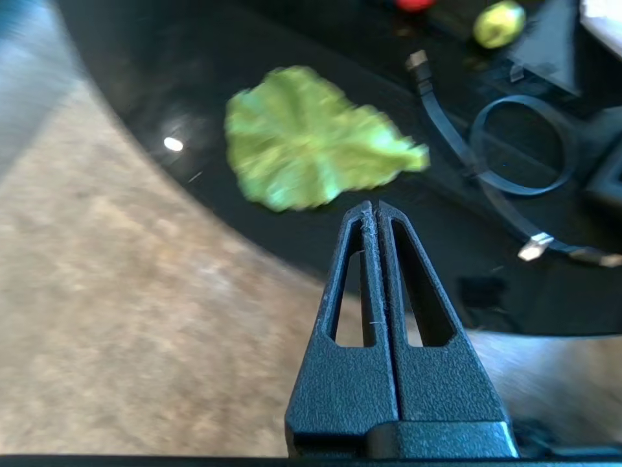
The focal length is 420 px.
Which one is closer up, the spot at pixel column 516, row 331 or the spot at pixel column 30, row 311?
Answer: Should be the spot at pixel column 516, row 331.
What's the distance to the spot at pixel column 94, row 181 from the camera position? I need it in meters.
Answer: Maybe 0.805 metres.
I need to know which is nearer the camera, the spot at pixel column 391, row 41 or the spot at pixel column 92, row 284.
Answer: The spot at pixel column 391, row 41, by the look of it.
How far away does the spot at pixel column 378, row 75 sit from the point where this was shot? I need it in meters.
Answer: 0.375 metres or so.
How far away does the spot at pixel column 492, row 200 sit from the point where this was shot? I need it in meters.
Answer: Maybe 0.349 metres.
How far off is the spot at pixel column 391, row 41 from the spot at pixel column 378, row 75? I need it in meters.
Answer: It's about 0.038 metres.
